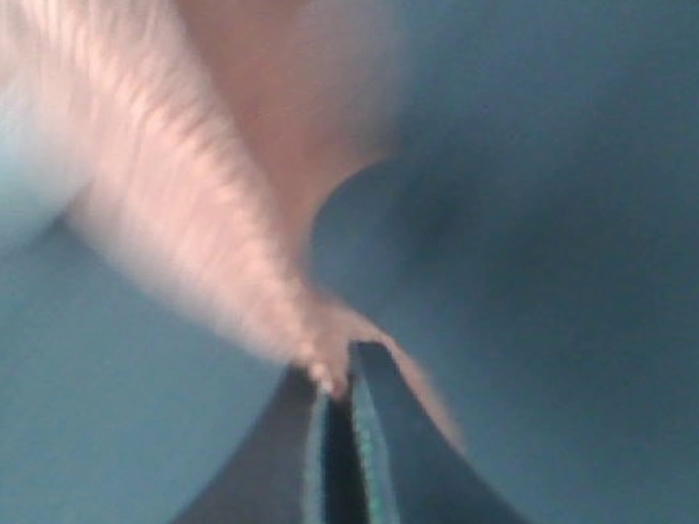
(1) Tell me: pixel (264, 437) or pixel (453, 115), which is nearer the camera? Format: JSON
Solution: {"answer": "pixel (264, 437)"}
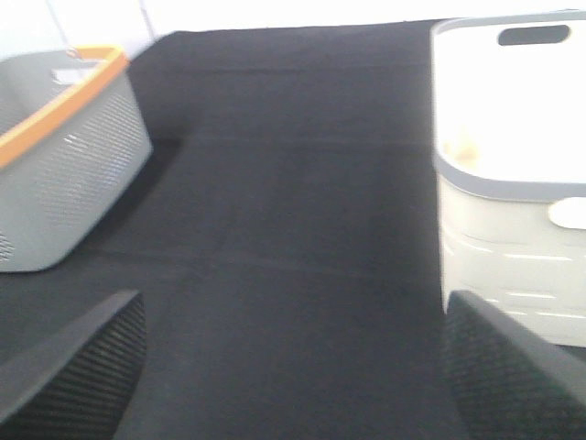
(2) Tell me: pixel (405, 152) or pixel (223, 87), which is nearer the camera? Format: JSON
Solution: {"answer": "pixel (405, 152)"}
